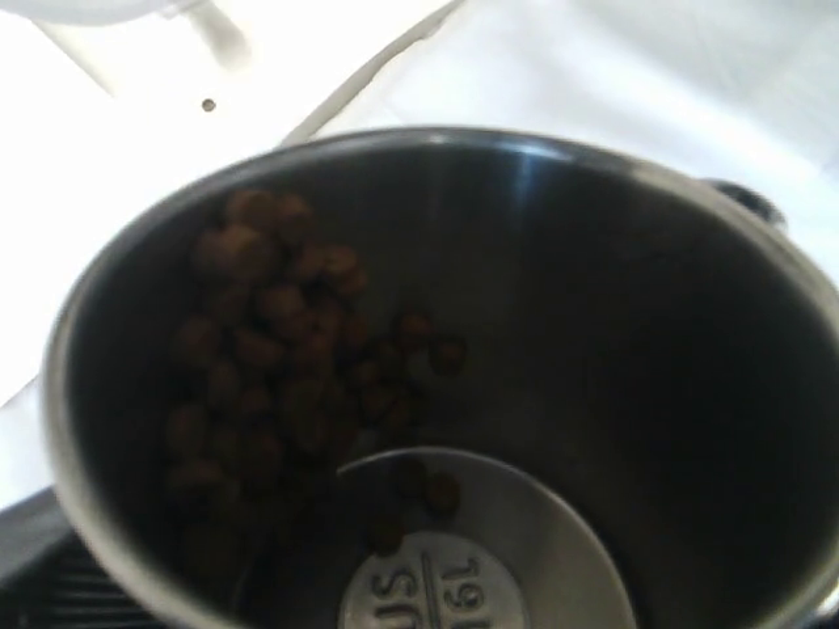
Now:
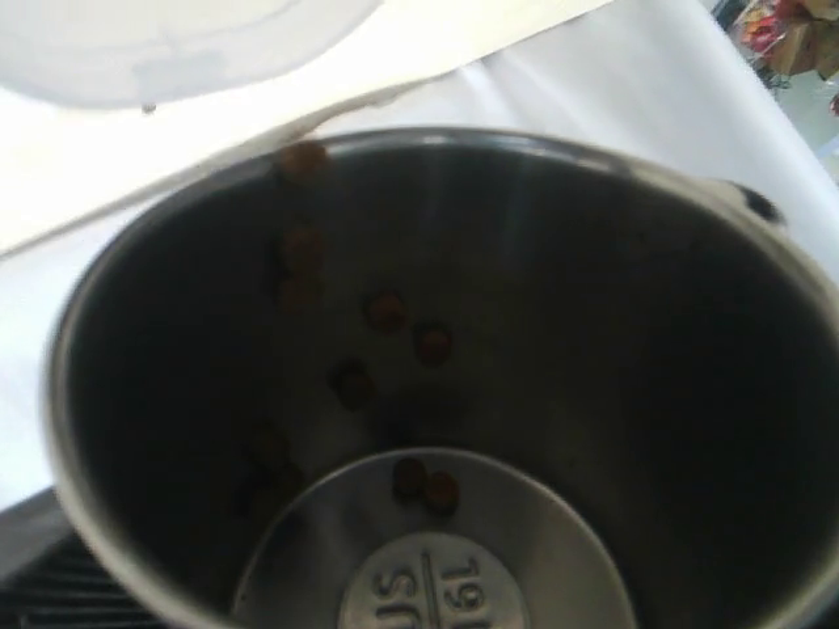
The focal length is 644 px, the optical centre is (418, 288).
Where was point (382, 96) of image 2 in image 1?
[426, 27]
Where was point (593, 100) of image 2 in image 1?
out of view
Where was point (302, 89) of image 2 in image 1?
[345, 44]
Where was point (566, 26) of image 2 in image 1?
out of view
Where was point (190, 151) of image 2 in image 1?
[260, 141]
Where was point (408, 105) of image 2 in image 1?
[455, 27]
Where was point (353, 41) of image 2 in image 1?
out of view
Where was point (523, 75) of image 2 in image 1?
out of view
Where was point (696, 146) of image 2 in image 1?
out of view
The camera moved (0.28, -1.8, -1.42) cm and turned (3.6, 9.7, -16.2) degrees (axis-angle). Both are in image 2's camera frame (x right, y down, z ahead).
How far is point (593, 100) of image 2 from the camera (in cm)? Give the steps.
Match in image 1: out of view, so can't triangulate
Estimated depth ≈ 63.3 cm
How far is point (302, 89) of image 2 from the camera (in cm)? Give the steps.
Match in image 1: (345, 44)
Lens distortion: small
Corrected for the turn = (345, 44) rotated by (-3.6, -9.7, 16.2) degrees = (302, 58)
Parallax in y = 58 - 89 = -31 px
Pixels from centre = 58 - 288 = -230 px
Depth = (focal length · move down - pixels from centre · move ahead) / parallax = (644 · (-1.8) - (-230) · (-1.42)) / (-31) = (-1159.2 - 326.6) / (-31) = -1485.8 / (-31) = 47.9 cm
